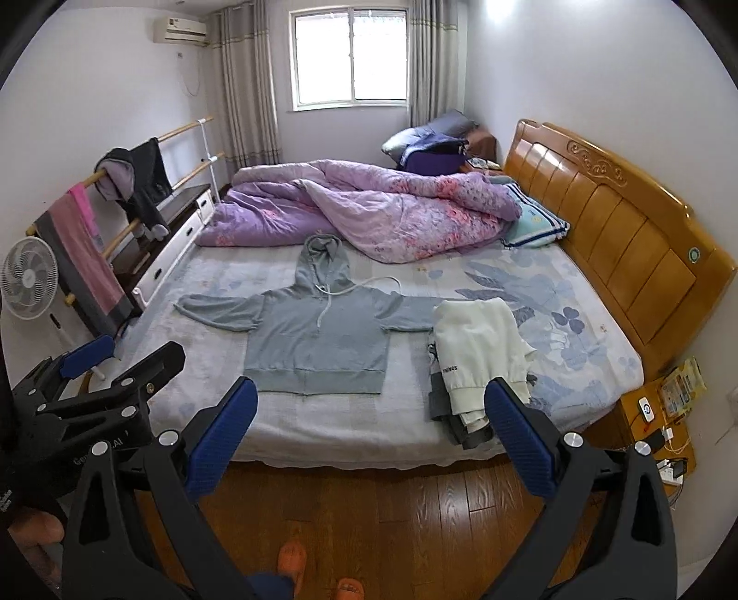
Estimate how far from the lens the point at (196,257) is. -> 121.3 centimeters
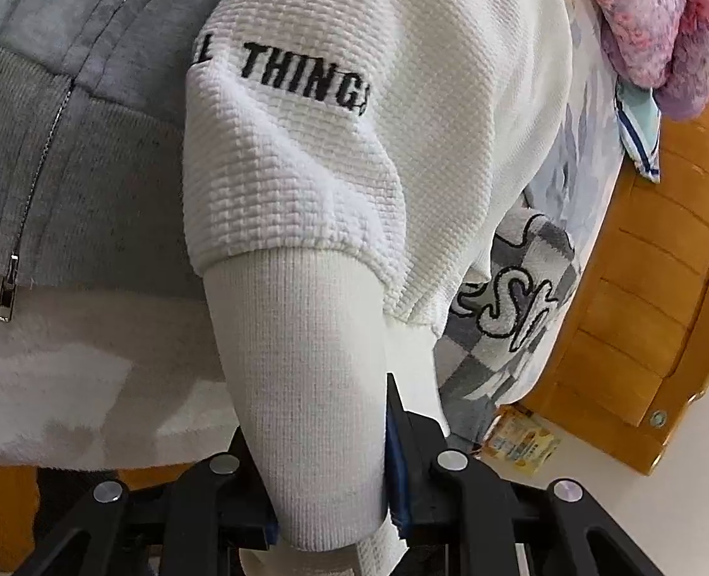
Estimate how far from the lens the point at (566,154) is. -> 54.2 centimeters
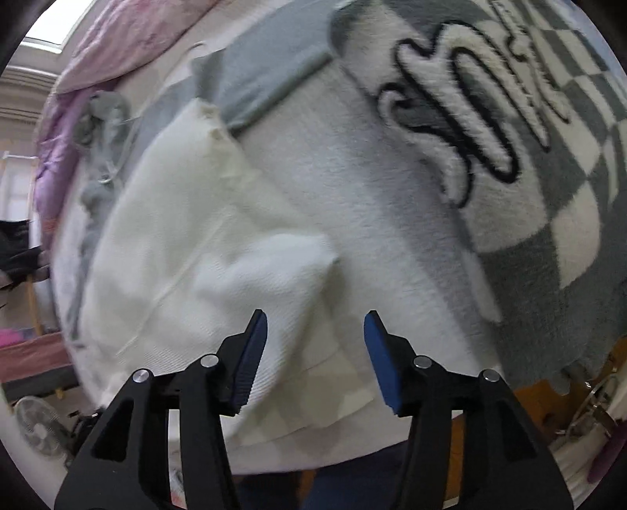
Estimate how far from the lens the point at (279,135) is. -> 18.9 centimeters
